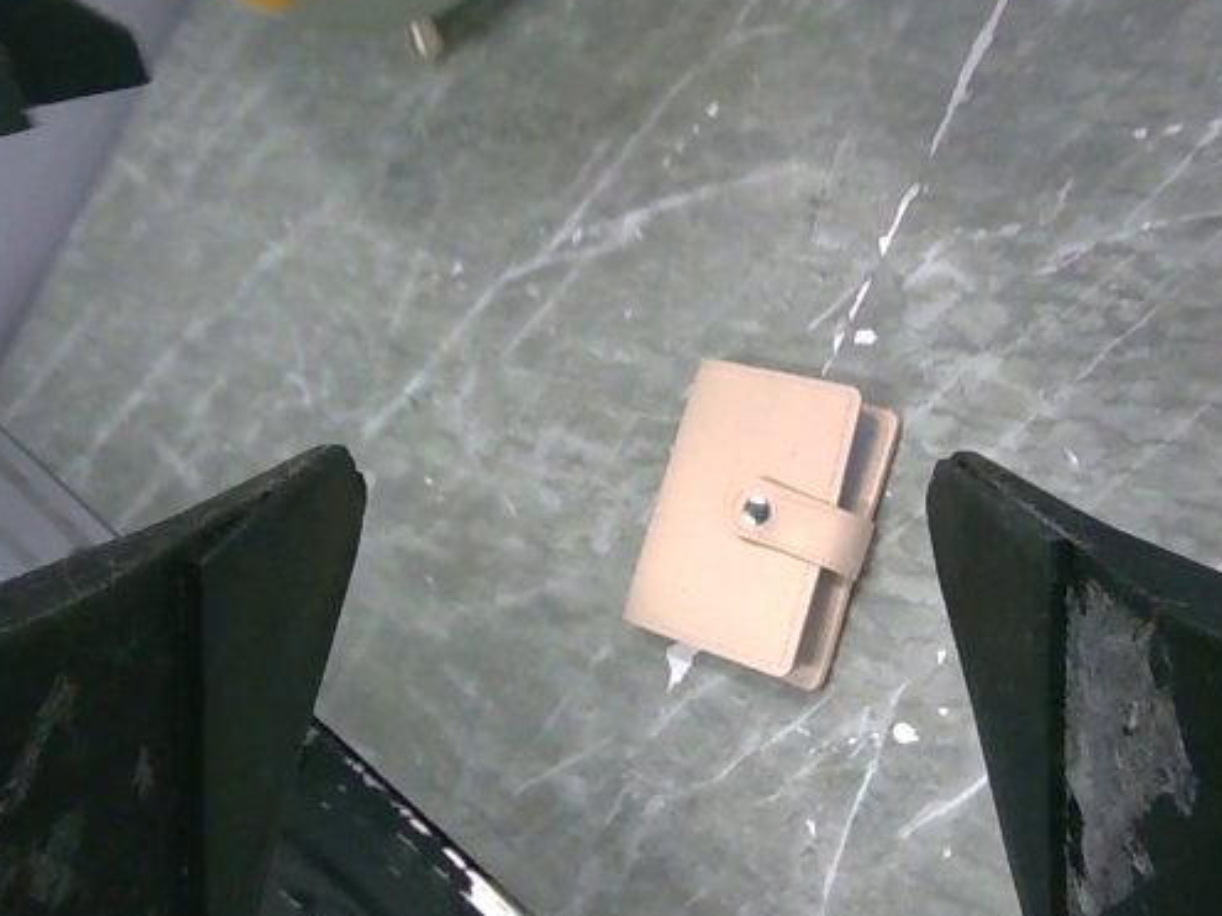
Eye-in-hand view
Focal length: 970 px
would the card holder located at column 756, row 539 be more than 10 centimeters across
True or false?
False
